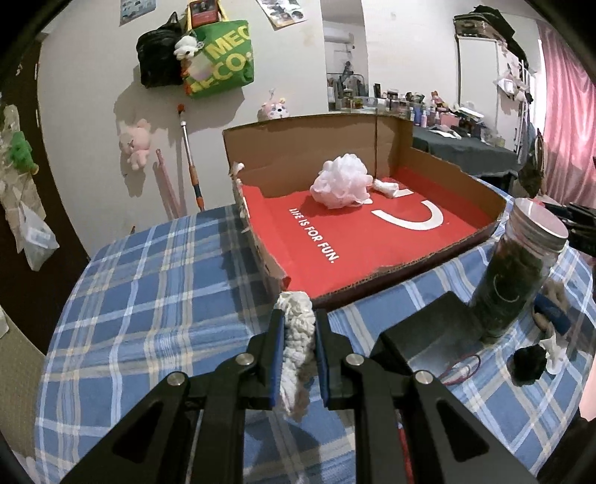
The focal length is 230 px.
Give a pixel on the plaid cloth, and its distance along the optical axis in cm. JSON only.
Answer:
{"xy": [148, 282], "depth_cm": 25.0}

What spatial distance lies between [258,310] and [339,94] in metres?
1.402

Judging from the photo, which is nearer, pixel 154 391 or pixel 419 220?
pixel 154 391

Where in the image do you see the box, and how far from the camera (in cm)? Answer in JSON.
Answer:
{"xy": [372, 231], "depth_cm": 29.4}

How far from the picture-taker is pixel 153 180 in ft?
3.388

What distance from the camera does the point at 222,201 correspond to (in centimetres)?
127.2

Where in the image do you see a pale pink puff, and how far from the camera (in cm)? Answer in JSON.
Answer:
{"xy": [341, 182], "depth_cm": 29.9}

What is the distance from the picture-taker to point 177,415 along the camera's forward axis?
51mm

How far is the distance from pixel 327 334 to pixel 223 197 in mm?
1306

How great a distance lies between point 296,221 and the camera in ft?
1.071

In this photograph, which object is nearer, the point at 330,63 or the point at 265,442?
the point at 265,442

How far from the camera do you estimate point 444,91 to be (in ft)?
3.934

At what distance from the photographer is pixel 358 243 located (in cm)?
27.5

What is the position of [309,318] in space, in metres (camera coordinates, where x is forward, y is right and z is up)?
(0.113, 0.006, -0.030)

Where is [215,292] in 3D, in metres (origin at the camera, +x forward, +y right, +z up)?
(0.232, -0.088, -0.036)

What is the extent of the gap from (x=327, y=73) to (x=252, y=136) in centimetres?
114.0

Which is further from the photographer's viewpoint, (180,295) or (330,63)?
(330,63)

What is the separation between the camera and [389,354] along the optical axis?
4.26 inches

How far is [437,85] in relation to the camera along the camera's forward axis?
1159mm

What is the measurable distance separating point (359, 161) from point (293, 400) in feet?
1.049
